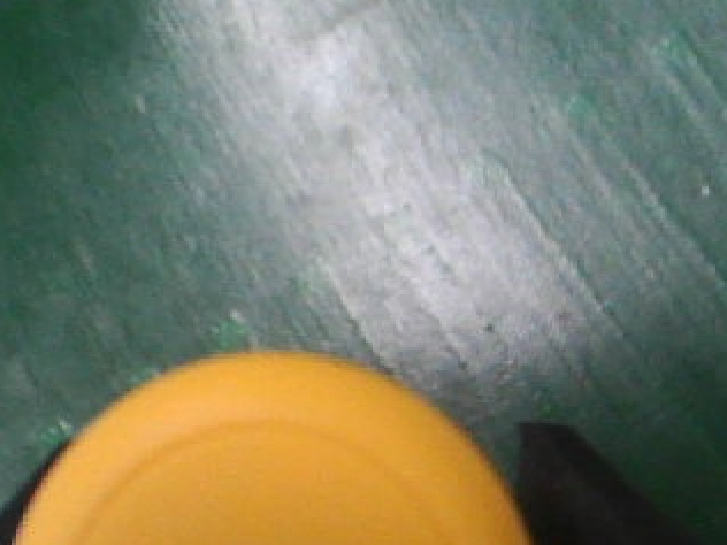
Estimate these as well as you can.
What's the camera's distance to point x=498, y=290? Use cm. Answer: 15.8 cm
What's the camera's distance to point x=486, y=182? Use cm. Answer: 16.0 cm
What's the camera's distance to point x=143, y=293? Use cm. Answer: 16.5 cm
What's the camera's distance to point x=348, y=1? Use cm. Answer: 16.5 cm
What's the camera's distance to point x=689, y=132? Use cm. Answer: 15.6 cm
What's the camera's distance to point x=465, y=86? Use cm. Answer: 16.1 cm
